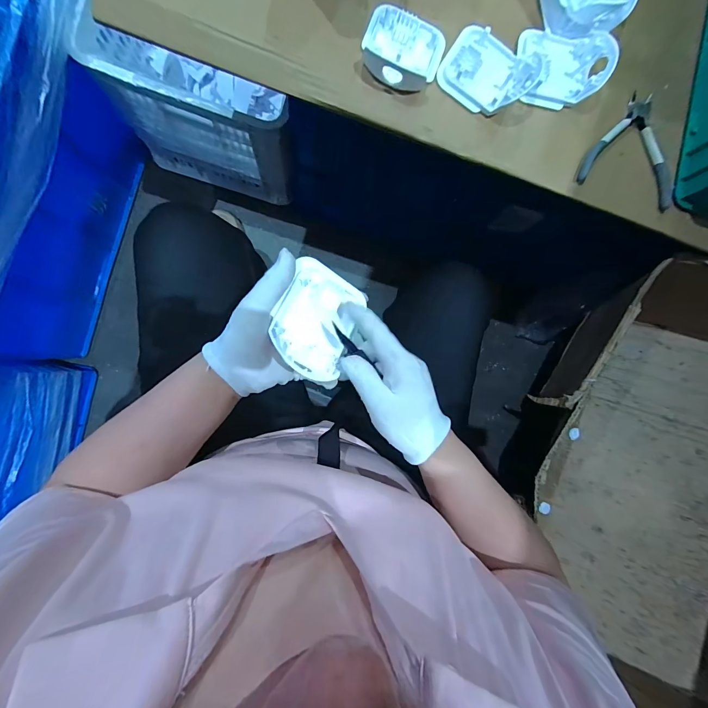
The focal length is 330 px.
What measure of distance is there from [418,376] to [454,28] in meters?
0.435

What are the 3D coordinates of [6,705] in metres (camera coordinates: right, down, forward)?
(-0.144, 0.146, 0.139)

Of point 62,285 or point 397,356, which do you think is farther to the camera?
point 62,285

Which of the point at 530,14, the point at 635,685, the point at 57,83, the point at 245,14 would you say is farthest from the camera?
the point at 635,685

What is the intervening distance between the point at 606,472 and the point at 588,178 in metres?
0.575

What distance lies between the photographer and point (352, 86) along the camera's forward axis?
38.1 cm

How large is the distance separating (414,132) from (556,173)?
0.185 meters

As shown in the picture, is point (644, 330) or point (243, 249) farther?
point (644, 330)

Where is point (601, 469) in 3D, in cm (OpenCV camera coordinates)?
(50.5, 23.6, 68.2)

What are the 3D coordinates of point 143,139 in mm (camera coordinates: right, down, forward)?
(-473, -482, 752)

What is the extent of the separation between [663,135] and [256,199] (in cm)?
79.3

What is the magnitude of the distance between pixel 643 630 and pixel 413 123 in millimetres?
918

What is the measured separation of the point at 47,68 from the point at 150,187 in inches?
13.29

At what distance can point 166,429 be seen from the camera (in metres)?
0.312

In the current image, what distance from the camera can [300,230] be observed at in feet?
2.852

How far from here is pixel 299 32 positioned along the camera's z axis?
14.55 inches

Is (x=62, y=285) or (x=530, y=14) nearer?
(x=530, y=14)

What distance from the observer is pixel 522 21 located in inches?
15.93

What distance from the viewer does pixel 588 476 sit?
2.249 feet

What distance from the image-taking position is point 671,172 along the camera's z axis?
16.55 inches

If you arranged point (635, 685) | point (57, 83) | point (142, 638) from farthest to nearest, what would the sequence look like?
point (635, 685) → point (57, 83) → point (142, 638)

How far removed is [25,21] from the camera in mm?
461

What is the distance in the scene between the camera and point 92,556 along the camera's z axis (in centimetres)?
20.1
